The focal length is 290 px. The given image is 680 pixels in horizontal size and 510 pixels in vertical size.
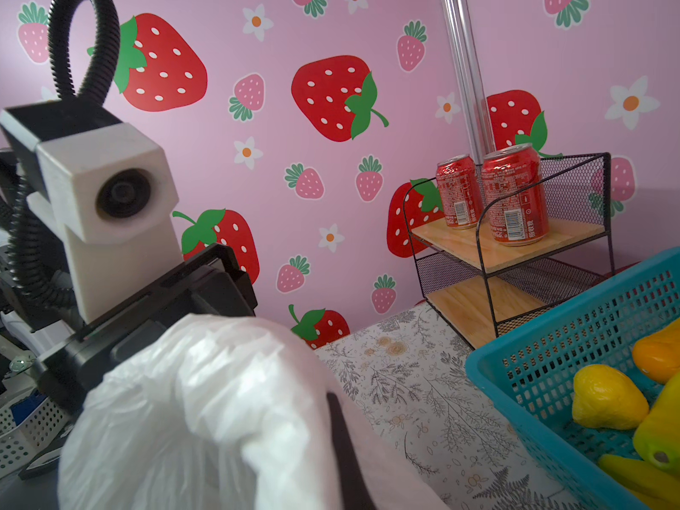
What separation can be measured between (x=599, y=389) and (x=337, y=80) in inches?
25.14

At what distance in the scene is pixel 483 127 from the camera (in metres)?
0.678

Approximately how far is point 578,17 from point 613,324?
16.56 inches

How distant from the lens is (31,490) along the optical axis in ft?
1.670

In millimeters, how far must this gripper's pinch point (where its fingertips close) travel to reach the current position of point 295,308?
617

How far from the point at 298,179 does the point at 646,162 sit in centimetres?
57.4

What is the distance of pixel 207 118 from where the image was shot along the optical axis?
58.7 cm

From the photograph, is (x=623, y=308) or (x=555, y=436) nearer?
(x=555, y=436)

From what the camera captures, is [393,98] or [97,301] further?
[393,98]

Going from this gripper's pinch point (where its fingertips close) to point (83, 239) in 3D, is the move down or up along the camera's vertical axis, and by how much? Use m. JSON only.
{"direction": "up", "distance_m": 0.054}

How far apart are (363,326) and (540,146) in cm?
52.2

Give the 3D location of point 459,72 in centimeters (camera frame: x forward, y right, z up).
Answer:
(65.9, 26.9, 39.0)

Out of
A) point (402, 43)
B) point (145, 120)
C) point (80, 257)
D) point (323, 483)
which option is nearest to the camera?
point (323, 483)

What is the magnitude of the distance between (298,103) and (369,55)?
0.607 feet

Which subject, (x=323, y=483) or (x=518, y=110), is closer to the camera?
(x=323, y=483)

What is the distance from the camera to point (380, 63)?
2.074 ft

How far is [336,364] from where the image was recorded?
58.0cm

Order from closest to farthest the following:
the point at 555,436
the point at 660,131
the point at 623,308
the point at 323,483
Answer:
the point at 323,483
the point at 555,436
the point at 623,308
the point at 660,131

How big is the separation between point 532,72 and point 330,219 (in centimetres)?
46.5

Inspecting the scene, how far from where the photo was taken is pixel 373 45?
2.042ft

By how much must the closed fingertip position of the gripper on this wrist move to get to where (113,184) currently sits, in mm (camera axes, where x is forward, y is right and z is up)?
(1, -74, 72)

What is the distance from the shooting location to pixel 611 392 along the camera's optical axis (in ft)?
1.001

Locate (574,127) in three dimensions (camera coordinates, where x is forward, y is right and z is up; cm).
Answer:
(50.6, 39.6, 20.4)

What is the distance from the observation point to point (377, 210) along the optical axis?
0.692m

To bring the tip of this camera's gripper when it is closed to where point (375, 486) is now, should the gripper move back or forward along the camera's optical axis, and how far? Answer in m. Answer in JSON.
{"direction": "back", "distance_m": 0.031}

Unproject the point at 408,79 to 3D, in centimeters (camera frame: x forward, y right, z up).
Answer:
(65.1, 15.3, 37.3)

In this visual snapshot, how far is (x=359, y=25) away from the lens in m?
0.609
